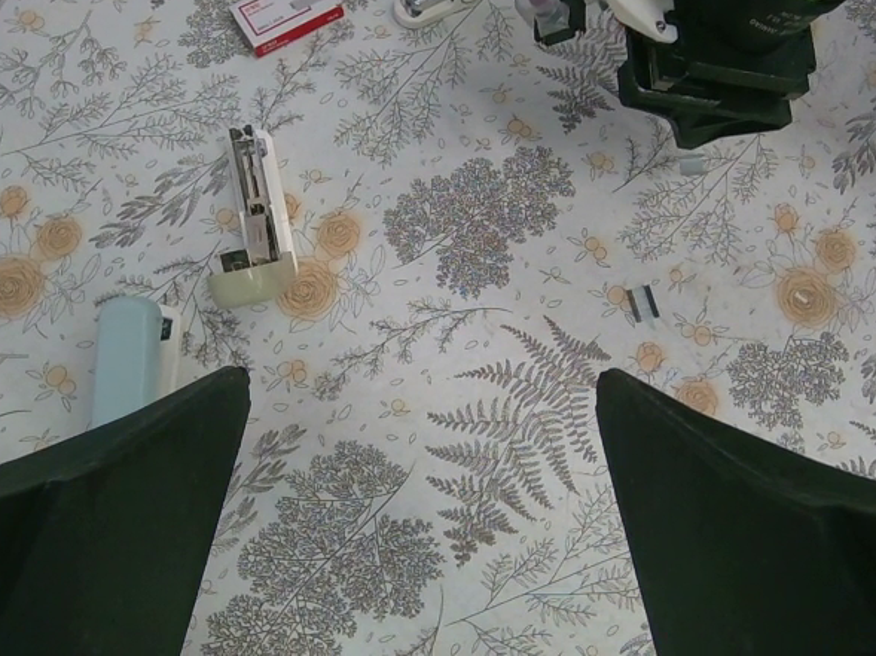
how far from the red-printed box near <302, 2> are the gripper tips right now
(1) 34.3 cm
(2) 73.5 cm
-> 1
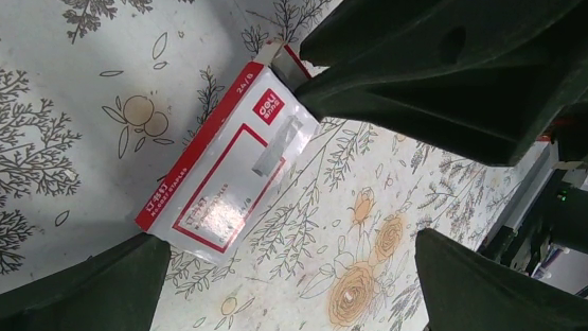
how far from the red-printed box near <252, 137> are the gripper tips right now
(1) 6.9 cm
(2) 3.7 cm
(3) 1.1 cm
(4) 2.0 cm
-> 2
